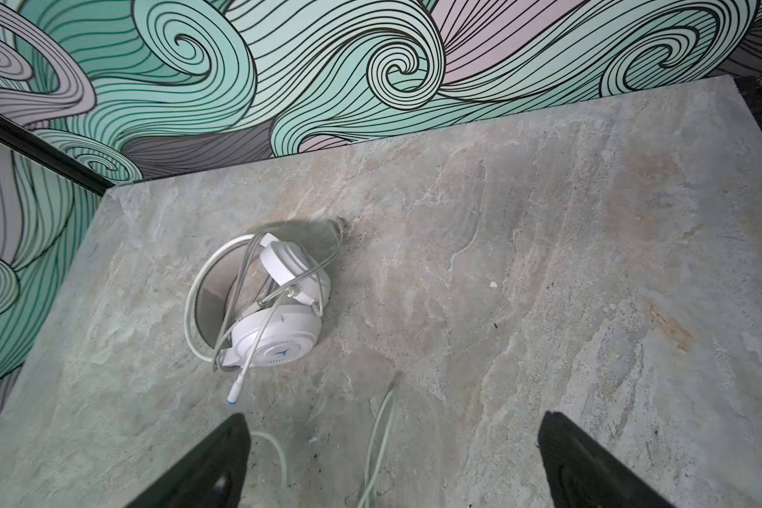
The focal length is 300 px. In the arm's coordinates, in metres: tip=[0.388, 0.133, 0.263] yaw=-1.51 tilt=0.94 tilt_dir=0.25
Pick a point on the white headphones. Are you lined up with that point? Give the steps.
White headphones: pixel (274, 332)
Where the gripper would land if it went straight down: (451, 418)
Offset right in the image: about -0.173 m
Offset up in the image: about 0.078 m
Image right, in the arm's axes = (cos(yaw), sin(yaw)) = (cos(-1.51), sin(-1.51)) = (0.061, -0.998)
Image up, in the arm's axes = (-sin(yaw), cos(yaw)) = (0.998, 0.061)
Move = offset right * image right + offset up * image up = -0.173 * (0.061, -0.998) + 0.078 * (0.998, 0.061) = (0.067, 0.177) m
New position = tip + move = (0.388, 0.133) + (0.067, 0.177) = (0.455, 0.310) m
Distance to move = sqrt(0.067^2 + 0.177^2) = 0.189 m
Lined up (within 0.02 m)? 0.189 >= 0.02, so no
